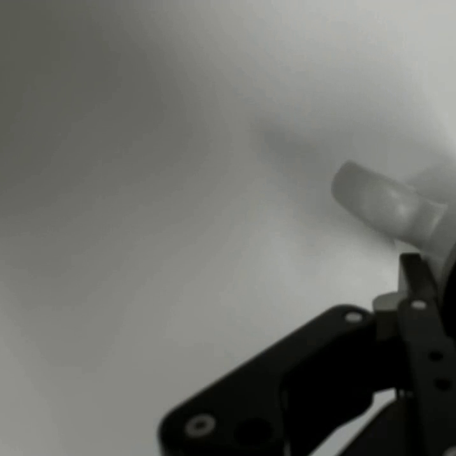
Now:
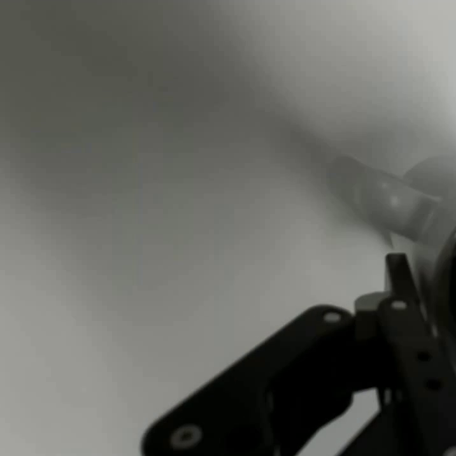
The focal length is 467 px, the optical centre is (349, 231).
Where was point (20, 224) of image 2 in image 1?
out of view
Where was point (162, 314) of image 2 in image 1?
[104, 401]
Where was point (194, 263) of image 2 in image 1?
[141, 352]
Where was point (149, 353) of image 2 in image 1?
[87, 440]
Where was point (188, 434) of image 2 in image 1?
on the gripper
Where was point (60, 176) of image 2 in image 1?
[7, 269]
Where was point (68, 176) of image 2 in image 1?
[16, 269]
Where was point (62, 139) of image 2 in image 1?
[13, 234]
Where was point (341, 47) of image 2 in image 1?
[292, 160]
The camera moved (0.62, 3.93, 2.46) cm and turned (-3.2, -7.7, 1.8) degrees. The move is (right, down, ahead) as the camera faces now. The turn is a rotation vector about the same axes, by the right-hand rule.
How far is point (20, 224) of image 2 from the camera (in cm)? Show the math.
In image 1: out of view, so can't triangulate
Depth by eye: about 24.7 cm
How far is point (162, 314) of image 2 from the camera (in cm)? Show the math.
In image 1: (104, 401)
Lens distortion: small
Without the rotation = (104, 401) rotated by (3.2, 7.7, -1.8) degrees = (187, 369)
Disparity in y = 369 - 314 = 55 px
Pixels from centre = 369 - 231 = 138 px
Depth = (focal length * move down - pixels from centre * move ahead) / disparity = (467 * 3.93 - 138 * 2.46) / 55 = (1835.31 - 339.48) / 55 = 1495.83 / 55 = 27.2 cm
